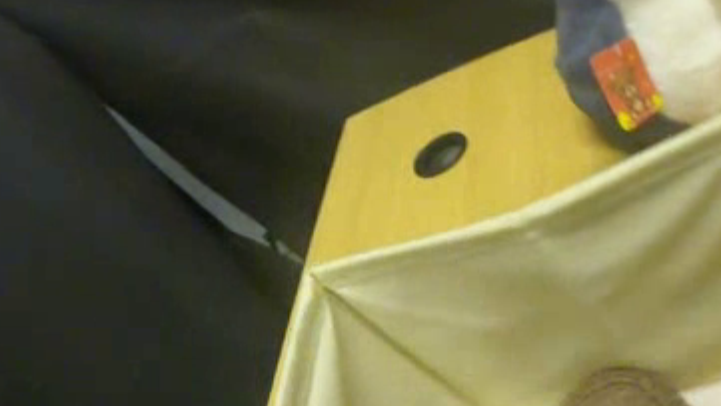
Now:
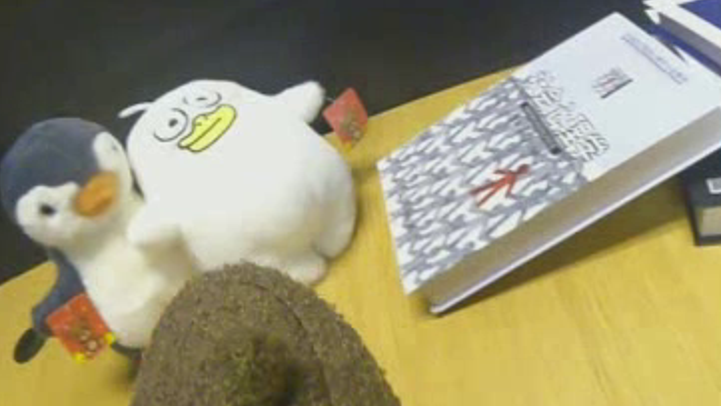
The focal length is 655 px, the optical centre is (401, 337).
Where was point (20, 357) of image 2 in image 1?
[428, 170]
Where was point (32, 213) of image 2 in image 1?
out of view
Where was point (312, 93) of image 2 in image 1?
out of view
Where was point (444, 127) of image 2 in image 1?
out of view
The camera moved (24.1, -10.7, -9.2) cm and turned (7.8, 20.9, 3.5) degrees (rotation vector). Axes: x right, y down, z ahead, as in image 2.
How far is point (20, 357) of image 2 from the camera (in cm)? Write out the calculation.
Match in image 1: (428, 170)
Lens distortion: too large to triangulate
Depth by eye: about 62.3 cm
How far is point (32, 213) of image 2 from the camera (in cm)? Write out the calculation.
Match in image 1: out of view, so can't triangulate
Depth by eye: about 40.6 cm
